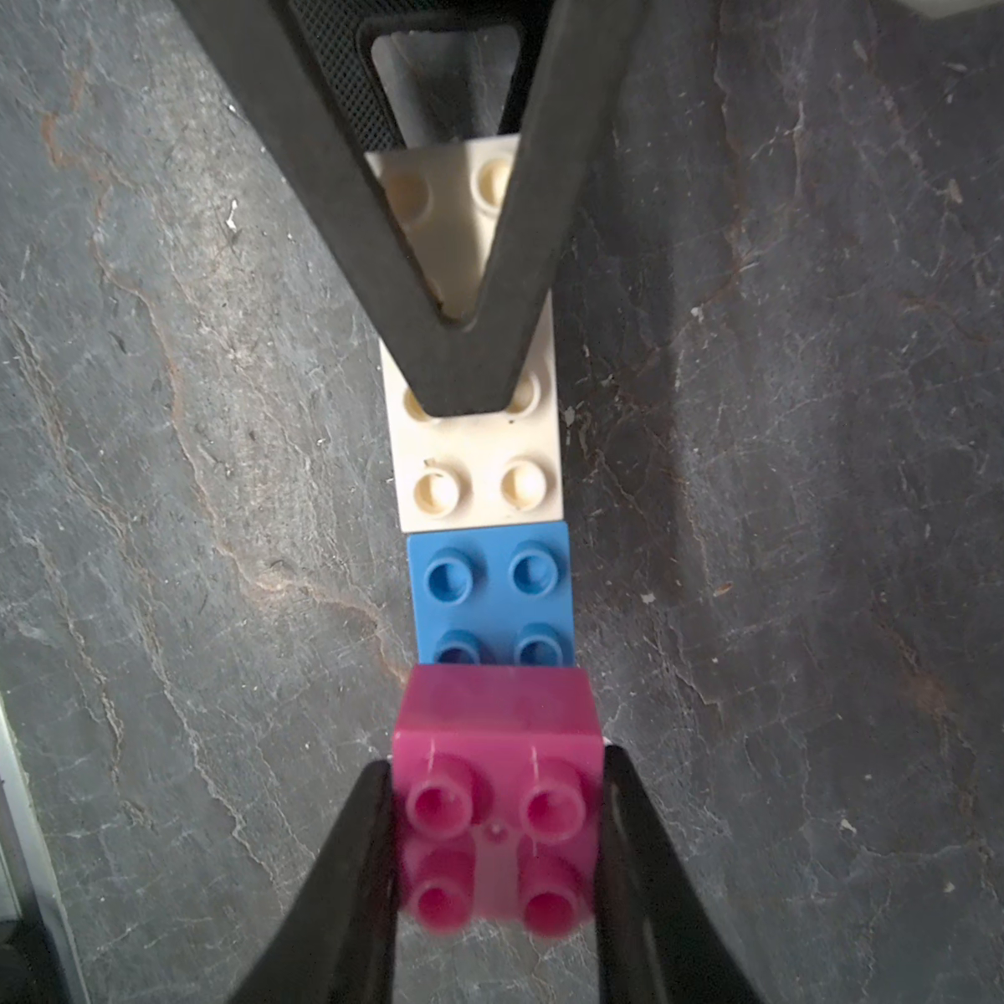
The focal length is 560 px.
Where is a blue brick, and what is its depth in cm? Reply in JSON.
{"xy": [491, 576], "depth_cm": 10.2}
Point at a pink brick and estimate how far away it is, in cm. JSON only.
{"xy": [497, 729], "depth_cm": 8.0}
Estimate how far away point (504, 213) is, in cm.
8.3
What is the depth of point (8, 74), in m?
0.17
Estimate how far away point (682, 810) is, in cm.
20.6
